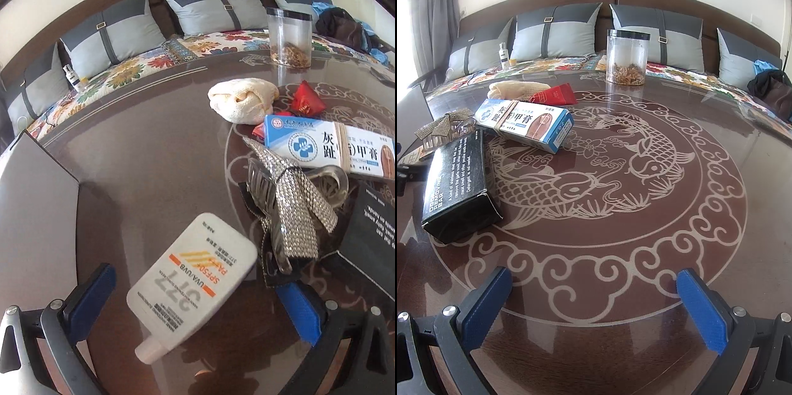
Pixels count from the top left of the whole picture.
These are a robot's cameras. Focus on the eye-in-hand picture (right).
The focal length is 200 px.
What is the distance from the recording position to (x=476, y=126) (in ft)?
0.667

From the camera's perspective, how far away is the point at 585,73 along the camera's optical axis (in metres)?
0.403

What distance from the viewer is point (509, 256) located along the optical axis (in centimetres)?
11.7

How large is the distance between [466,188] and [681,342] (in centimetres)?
16.7

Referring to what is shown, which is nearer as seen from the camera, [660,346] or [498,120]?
[660,346]

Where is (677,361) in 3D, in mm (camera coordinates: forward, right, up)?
(74, 48, -92)

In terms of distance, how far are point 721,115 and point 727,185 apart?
0.694ft

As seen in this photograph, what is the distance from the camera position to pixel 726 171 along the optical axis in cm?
17.8

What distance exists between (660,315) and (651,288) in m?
0.017

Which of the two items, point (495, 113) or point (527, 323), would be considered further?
point (495, 113)

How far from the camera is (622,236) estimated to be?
0.420ft

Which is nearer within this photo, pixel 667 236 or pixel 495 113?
pixel 667 236

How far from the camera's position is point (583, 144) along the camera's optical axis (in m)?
0.194

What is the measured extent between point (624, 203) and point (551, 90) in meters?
0.201

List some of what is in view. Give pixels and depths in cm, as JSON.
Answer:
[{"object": "black box", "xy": [460, 188], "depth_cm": 11.2}]

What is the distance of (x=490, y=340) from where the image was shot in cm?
8.0

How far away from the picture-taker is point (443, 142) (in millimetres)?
164

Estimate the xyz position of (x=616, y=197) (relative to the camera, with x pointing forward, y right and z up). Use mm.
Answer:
(150, 17, 0)
